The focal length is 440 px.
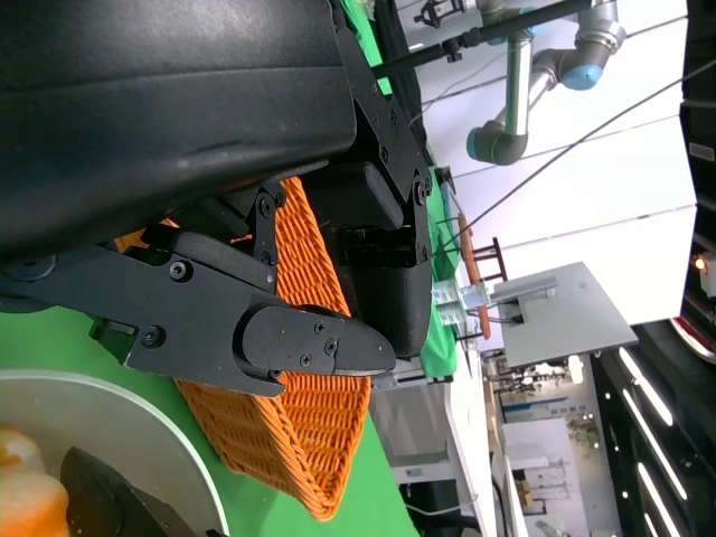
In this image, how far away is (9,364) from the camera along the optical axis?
22.0cm

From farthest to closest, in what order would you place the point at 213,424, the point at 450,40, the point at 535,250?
the point at 535,250
the point at 450,40
the point at 213,424

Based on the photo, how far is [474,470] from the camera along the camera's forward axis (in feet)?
3.95

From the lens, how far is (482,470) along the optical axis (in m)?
1.32

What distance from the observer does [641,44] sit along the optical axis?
1.56 metres

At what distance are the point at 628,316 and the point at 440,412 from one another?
1.40 meters

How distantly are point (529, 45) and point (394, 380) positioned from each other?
1.01 meters

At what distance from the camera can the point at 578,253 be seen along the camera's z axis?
6.517 feet

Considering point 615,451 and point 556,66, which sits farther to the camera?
point 615,451

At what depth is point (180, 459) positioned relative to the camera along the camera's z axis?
0.20 meters

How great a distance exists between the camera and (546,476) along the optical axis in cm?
446.9

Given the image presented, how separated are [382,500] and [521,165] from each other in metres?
1.58

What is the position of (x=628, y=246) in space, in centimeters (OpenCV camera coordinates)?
(117.2, -10.3, 193.4)

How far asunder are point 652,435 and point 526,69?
4359 mm

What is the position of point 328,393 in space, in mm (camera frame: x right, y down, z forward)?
(-37, 124, 442)

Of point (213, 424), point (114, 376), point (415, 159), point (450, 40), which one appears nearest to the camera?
point (415, 159)

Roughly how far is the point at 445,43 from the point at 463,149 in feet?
3.54

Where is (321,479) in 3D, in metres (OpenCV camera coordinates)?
(-0.034, 0.165, 0.343)

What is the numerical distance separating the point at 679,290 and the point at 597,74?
118.6cm

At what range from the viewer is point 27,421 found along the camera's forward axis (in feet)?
0.56

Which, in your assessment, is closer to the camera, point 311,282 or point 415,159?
point 415,159

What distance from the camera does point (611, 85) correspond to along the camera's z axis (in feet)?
5.40

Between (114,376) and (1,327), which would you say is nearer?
(1,327)
